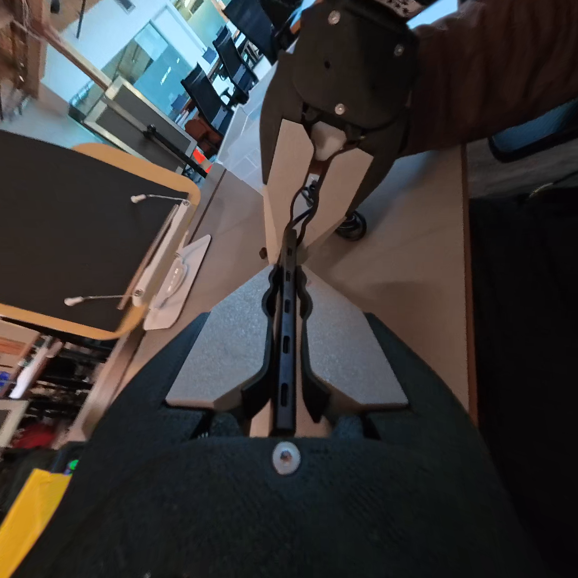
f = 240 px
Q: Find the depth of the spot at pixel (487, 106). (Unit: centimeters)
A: It's about 20.4 cm away.
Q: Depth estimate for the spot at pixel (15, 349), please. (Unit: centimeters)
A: About 342.6 cm.
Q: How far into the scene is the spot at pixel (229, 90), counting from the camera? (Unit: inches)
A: Approximately 135.8 in.
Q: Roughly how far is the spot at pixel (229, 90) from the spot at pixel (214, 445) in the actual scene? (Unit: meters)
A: Roughly 4.516 m in a straight line.
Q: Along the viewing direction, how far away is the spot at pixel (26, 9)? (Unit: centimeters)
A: 360.9 cm, roughly.
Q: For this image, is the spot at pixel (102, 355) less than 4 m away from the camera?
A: Yes.
